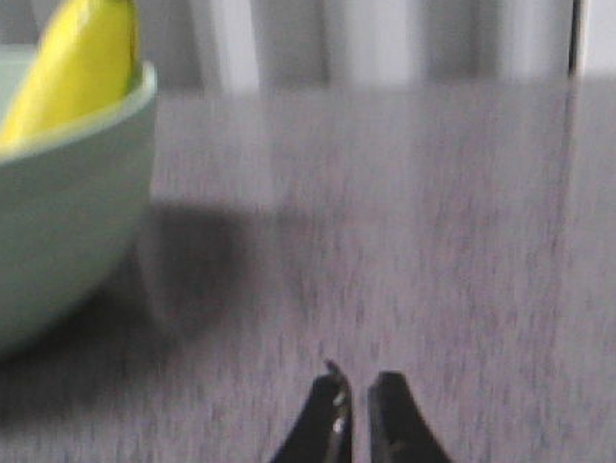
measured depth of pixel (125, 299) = 319 mm.
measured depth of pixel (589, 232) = 341 mm.
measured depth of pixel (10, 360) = 281 mm.
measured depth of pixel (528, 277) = 306 mm.
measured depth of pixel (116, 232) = 260 mm.
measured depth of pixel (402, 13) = 622 mm.
